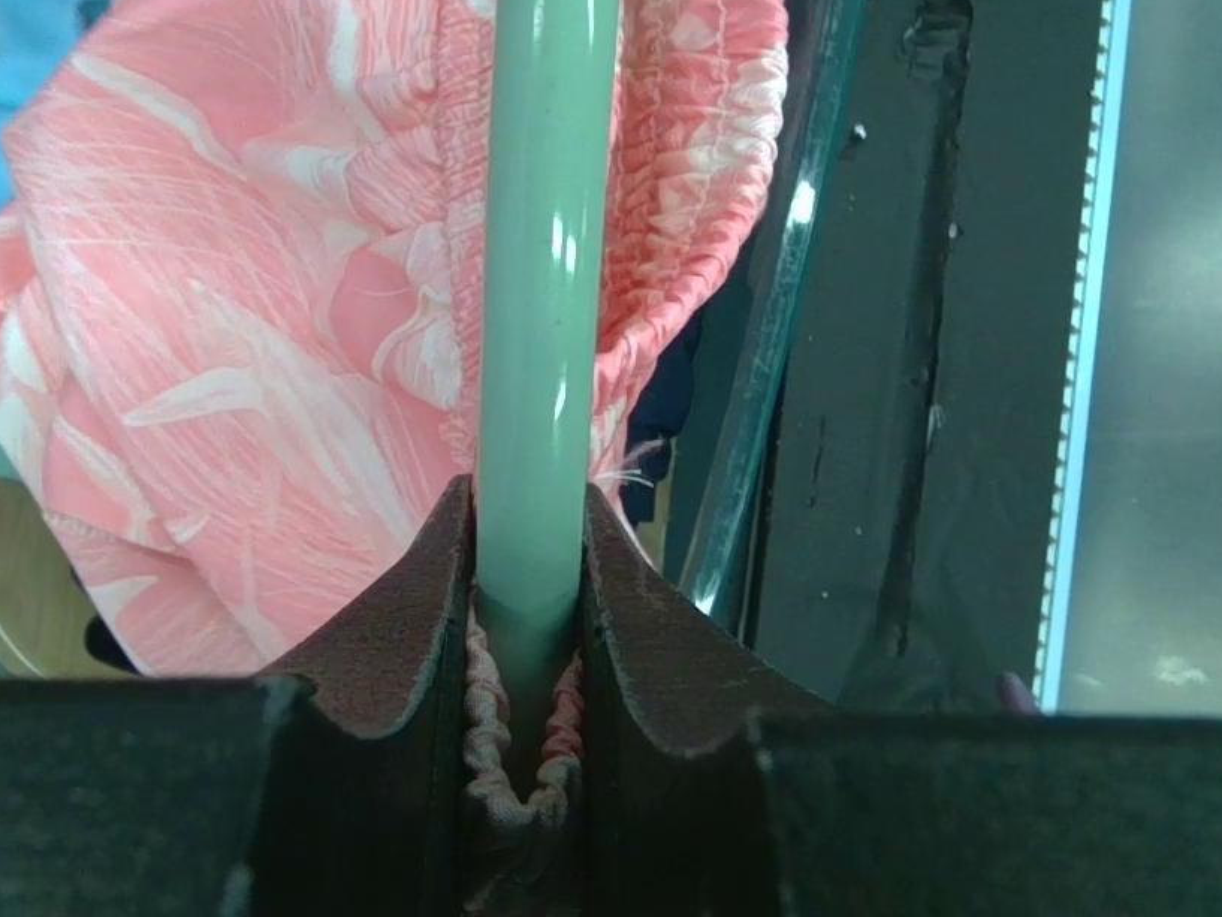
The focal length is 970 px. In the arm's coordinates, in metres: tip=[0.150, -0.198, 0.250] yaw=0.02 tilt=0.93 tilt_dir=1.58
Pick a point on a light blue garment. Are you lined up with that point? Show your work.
Light blue garment: pixel (0, 36)
Spot straight below the gripper: (530, 511)
Error right in the picture ≈ -0.158 m
Error up in the picture ≈ 0.129 m
Picture right, in the arm's axes = (cos(yaw), sin(yaw)) = (cos(0.02), sin(0.02)) = (1.000, 0.020)
Picture up, in the arm's axes = (-sin(yaw), cos(yaw)) = (-0.020, 1.000)
Move = error right · picture right + error up · picture up = -0.158 · (1.000, 0.020) + 0.129 · (-0.020, 1.000) = (-0.161, 0.126) m
Goal = tip + move = (0.150, -0.198) + (-0.161, 0.126) = (-0.011, -0.072) m
Length of the move = √((-0.161)² + 0.126²) = 0.204 m
Lined up (within 0.02 m)? 0.204 ≥ 0.02, so no
